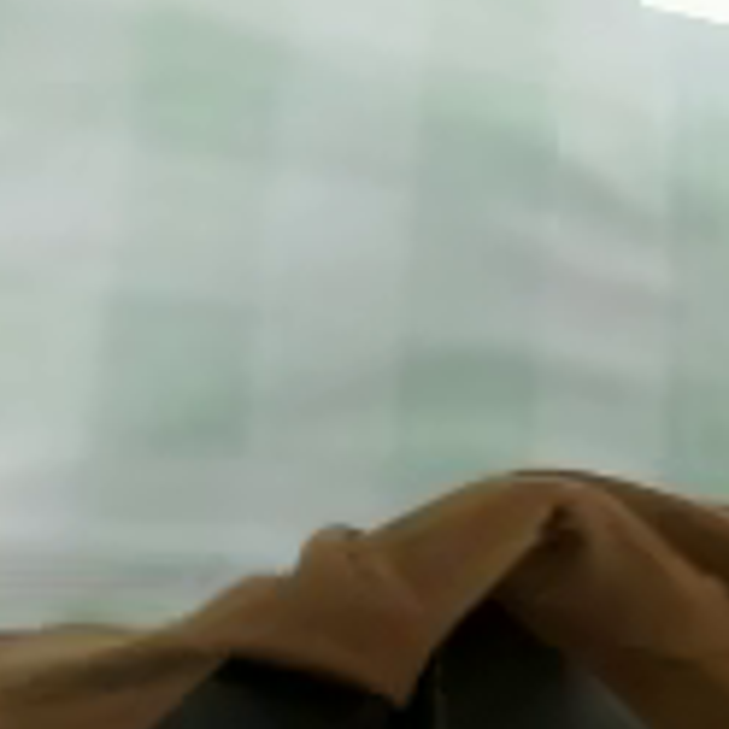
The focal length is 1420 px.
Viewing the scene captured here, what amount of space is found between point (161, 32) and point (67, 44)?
0.025 metres

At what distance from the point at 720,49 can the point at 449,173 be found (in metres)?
0.098

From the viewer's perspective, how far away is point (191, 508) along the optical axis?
356mm

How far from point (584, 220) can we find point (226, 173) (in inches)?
4.02

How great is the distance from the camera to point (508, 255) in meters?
0.393

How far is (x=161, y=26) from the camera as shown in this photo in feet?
1.273

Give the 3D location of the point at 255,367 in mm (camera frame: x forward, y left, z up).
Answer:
(370, 28, -1)

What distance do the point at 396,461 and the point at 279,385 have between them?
3.7 cm

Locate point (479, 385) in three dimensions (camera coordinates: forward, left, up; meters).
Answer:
(0.382, -0.031, -0.006)

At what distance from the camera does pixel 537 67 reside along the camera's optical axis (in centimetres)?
41.0

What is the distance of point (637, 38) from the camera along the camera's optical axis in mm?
419

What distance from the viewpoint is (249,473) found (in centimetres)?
36.2

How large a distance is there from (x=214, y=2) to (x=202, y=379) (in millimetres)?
107

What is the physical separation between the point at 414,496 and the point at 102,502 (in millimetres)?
80

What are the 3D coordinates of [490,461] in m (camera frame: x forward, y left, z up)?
(0.377, -0.034, -0.026)

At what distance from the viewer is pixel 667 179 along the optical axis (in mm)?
410

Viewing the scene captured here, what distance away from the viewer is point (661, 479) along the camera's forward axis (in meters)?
0.386

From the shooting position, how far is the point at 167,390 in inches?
14.29
